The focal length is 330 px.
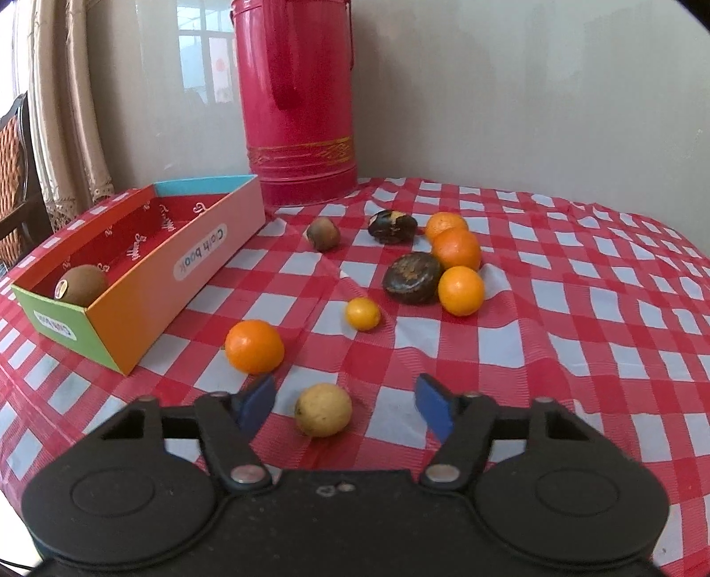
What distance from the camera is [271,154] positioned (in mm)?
360

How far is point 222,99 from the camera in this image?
0.471 m

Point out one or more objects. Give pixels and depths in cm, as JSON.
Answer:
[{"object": "small yellow fruit", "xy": [323, 409], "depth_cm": 14.3}, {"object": "brown kiwi", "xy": [82, 284], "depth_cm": 21.1}, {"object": "tablecloth", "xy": [577, 320], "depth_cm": 20.2}, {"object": "colourful cardboard box", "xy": [147, 284], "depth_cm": 19.3}, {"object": "tall pink thermos", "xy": [297, 102], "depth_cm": 31.6}]

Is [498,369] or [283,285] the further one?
[283,285]

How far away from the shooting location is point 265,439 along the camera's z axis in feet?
0.494

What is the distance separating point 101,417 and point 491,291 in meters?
0.278

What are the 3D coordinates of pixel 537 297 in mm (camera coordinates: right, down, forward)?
(147, -3, 224)

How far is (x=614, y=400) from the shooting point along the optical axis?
14.3 cm

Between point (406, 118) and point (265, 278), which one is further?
point (406, 118)

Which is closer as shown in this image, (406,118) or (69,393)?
(69,393)

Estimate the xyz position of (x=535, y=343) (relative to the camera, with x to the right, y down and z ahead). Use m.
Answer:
(0.115, 0.026, 0.177)

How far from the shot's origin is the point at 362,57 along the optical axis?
15.17 inches

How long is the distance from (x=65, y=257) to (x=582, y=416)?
44.1 centimetres

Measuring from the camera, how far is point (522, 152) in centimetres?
40.1

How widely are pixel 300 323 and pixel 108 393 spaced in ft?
0.466

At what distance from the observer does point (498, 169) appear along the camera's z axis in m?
0.429

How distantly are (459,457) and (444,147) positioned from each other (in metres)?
0.472

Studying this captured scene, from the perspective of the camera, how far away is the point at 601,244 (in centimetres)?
29.0
